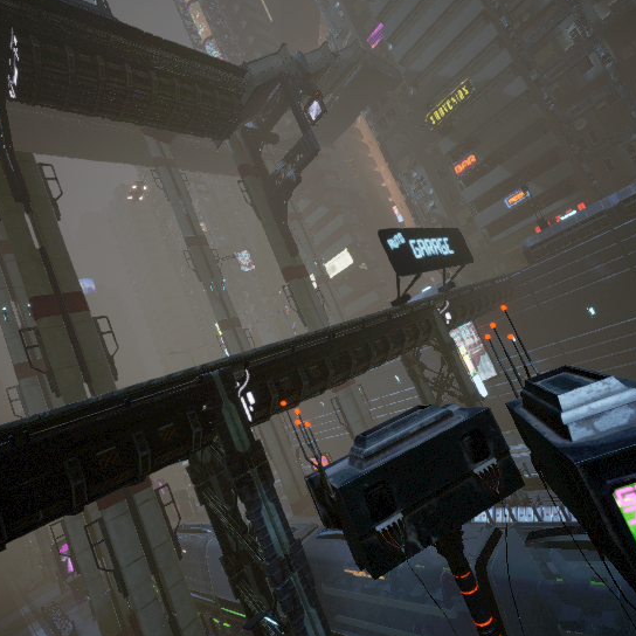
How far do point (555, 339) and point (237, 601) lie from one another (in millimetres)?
27345

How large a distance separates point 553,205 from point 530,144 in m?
6.21

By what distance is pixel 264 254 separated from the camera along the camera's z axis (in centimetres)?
8011

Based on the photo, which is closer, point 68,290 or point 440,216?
point 68,290

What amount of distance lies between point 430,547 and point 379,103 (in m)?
47.0

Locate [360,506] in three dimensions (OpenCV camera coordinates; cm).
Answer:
(56, 249, 483)

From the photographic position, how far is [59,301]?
17.9m

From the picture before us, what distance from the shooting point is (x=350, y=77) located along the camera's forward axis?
1628 inches

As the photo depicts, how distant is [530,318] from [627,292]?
6.12 meters

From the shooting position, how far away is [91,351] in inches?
708

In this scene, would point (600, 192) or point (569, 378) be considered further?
point (600, 192)

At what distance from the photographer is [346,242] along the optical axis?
54215 millimetres

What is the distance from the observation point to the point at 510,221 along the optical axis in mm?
37868

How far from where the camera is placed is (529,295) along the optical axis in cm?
2889

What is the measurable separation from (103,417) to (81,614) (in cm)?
3693

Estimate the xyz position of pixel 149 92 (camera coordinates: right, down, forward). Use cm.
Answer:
(-902, -1199, 2046)

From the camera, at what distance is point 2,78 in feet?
55.8

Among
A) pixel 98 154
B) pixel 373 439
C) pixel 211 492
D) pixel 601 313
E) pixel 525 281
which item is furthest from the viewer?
pixel 98 154

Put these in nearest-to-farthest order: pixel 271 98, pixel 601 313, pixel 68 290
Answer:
pixel 68 290 < pixel 601 313 < pixel 271 98

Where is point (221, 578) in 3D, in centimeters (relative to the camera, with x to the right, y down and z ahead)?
(-529, 1431, 2016)

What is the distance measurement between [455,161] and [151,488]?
40255mm

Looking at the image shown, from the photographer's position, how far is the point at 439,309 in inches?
836

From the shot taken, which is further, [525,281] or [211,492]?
[525,281]
